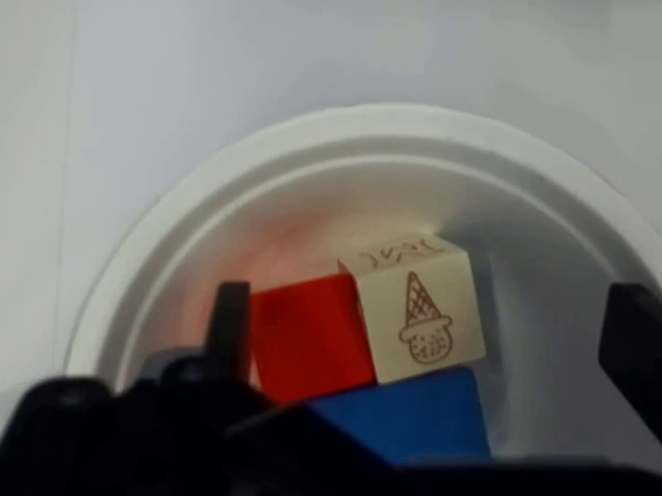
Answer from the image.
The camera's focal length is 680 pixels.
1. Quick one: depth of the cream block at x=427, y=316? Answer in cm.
roughly 18.4 centimeters
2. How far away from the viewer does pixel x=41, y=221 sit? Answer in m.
roughly 0.222 meters
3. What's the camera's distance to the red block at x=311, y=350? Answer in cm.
roughly 18.5 centimeters
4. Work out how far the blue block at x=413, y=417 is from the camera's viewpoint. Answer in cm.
roughly 18.3 centimeters
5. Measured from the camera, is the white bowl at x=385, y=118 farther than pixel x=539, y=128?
no
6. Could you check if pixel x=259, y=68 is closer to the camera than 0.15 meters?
no
